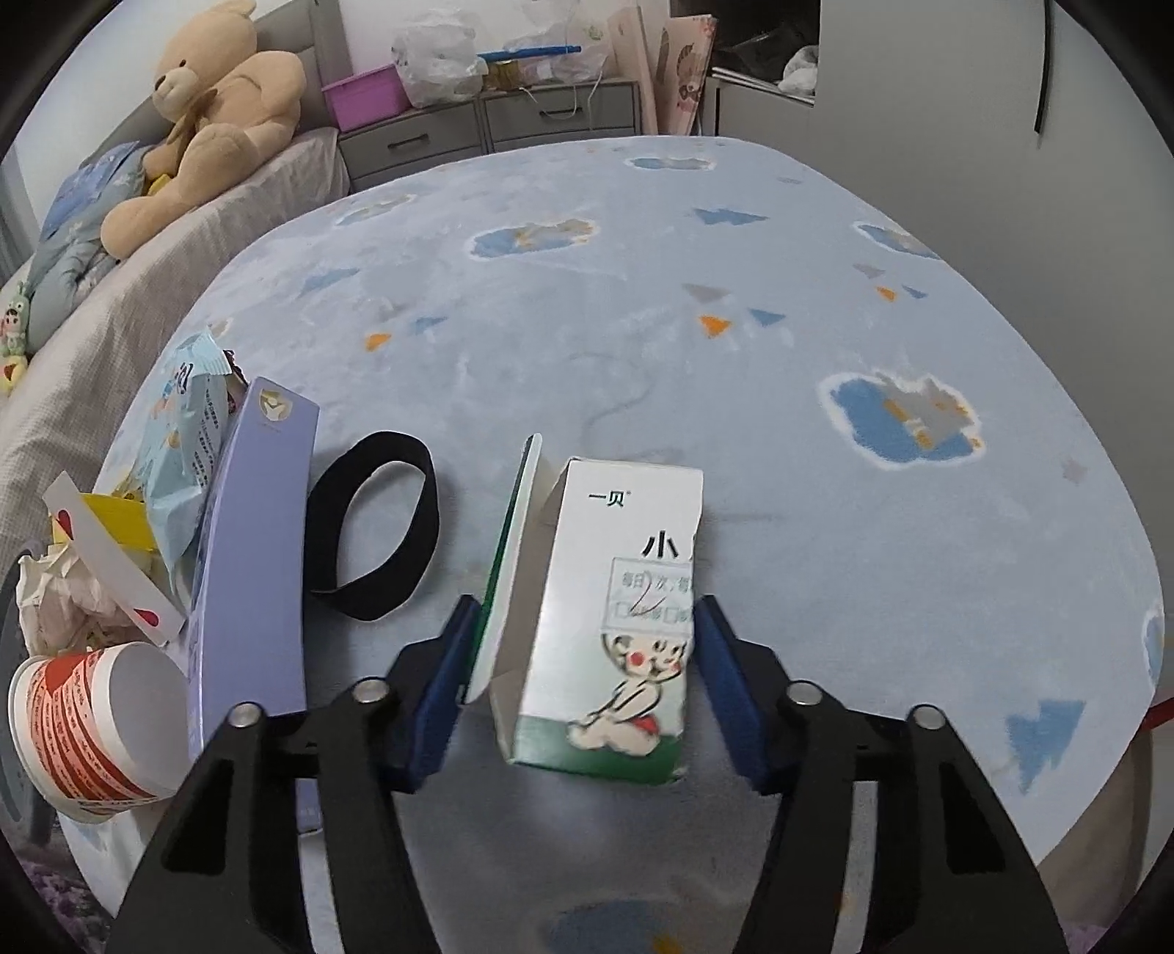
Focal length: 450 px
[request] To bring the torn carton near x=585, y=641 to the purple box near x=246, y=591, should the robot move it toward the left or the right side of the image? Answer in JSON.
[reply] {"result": "left"}
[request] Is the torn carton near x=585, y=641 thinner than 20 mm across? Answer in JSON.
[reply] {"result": false}
